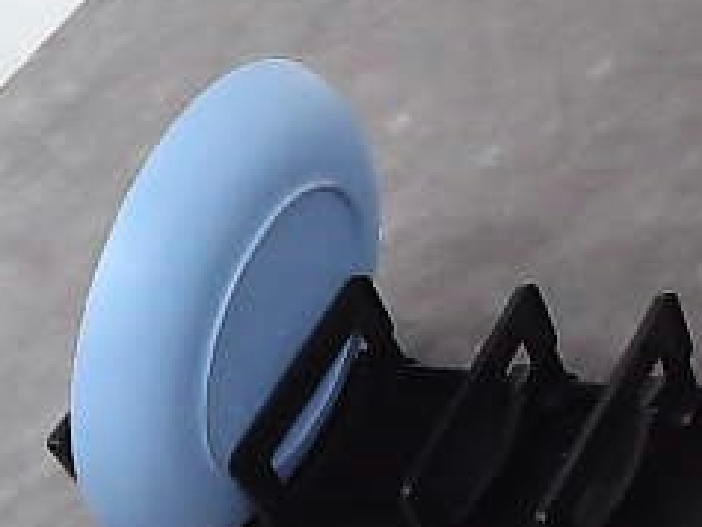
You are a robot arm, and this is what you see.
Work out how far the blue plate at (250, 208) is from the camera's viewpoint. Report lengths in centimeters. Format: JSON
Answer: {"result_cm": 46.0}
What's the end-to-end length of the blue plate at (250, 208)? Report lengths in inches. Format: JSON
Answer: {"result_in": 7.2}
